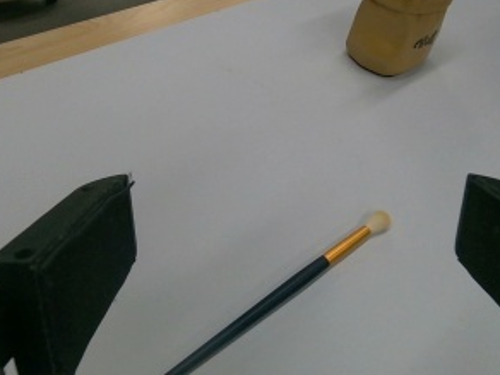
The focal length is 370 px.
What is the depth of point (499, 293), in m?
0.081
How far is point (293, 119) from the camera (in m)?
0.297
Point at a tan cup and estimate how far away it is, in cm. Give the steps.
Pixel: (399, 19)
Endpoints: (364, 0), (438, 30)
Apparent size = sqrt((438 - 364)^2 + (30 - 0)^2) = 80 px
True size ≈ 7.0 cm
Distance = focal length * true size / apparent size = 370 * 7.0 / 80 = 32.4 cm
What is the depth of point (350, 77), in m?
0.337
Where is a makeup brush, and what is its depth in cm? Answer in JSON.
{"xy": [375, 225], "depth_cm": 23.1}
